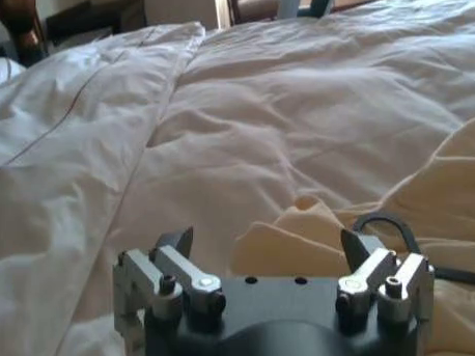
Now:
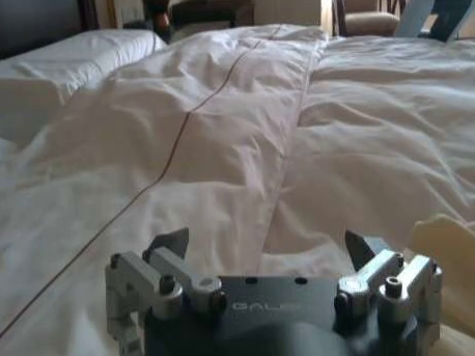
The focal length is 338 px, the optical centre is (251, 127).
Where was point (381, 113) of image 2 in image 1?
[233, 114]
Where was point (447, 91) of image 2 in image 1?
[303, 74]
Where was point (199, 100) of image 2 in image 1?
[23, 146]
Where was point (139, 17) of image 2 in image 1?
[1, 38]
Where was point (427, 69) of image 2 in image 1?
[292, 51]
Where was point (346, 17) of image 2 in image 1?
[239, 1]
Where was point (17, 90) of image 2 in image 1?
out of view
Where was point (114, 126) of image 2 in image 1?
out of view
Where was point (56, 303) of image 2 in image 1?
out of view
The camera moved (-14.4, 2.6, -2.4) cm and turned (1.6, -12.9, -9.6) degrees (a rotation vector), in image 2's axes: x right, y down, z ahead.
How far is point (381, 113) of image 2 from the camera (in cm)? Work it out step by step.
Same point in image 1: (233, 114)
Lens distortion: small
Corrected for the turn = (233, 114) rotated by (-1.6, 12.9, 9.6) degrees = (311, 127)
Shift in x = 311 - 381 = -70 px
Pixels from centre = 311 - 251 = 60 px
Depth = (focal length × move right - pixels from centre × move ahead) / shift = (338 × (-14.4) - 60 × (-2.4)) / (-70) = (-4867.2 - (-144)) / (-70) = -4723.2 / (-70) = 67.5 cm
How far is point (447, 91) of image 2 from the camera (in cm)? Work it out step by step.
Same point in image 1: (303, 74)
Lens distortion: small, but non-square pixels can throw off triangulation
Depth ≈ 77.5 cm
